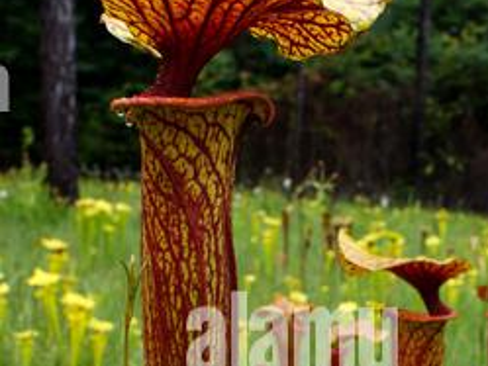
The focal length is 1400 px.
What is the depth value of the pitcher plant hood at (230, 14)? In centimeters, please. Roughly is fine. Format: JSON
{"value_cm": 84}
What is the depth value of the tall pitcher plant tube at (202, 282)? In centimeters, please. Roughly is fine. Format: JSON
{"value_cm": 87}
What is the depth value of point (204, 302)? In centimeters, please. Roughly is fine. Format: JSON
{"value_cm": 88}
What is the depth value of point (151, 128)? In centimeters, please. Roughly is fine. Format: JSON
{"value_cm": 86}
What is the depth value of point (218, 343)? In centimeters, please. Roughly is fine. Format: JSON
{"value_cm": 89}
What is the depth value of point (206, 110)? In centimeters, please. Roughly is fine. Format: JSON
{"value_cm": 86}
